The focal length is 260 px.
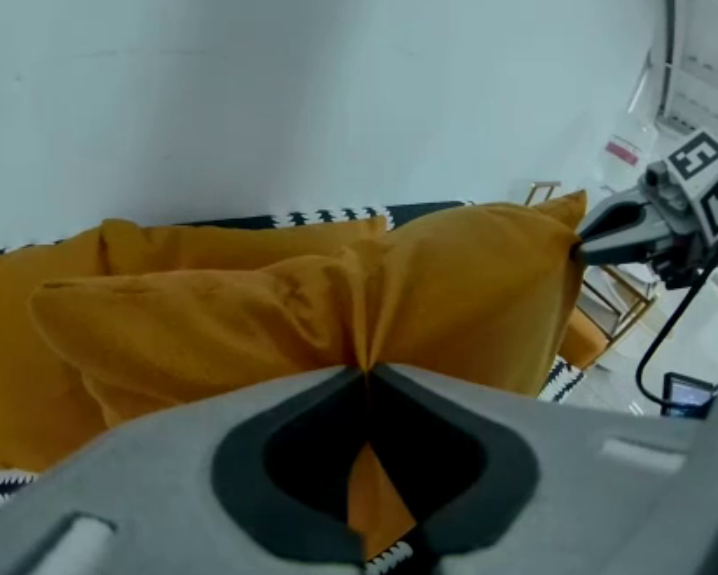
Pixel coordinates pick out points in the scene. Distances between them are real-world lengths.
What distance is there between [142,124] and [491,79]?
0.86 metres

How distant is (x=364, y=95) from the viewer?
453 mm

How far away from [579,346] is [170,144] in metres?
1.22

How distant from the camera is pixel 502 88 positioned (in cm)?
60.2

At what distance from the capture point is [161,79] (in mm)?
264

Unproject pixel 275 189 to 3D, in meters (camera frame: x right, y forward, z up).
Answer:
(-0.175, 0.502, 0.197)

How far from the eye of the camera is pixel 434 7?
14.00 inches

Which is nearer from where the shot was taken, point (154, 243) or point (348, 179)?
point (154, 243)

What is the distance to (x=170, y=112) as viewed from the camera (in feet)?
1.00

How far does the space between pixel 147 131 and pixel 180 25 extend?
0.17 m

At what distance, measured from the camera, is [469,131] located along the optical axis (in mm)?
672

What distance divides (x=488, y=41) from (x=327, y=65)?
48.1 cm

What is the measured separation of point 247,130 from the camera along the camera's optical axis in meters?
0.39

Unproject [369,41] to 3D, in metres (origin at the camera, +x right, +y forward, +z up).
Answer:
(0.017, 0.369, 0.465)

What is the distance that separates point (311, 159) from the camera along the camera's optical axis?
0.50 metres

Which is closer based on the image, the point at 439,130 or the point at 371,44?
the point at 371,44

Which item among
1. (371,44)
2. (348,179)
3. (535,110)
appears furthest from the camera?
(535,110)

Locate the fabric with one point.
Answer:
(334,306)
